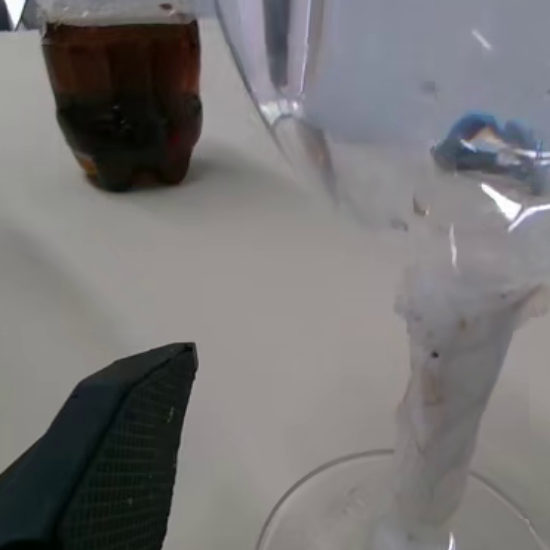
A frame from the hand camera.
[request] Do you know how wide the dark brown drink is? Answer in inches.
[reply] 2.5 inches
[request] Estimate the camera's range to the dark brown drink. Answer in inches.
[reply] 9.8 inches
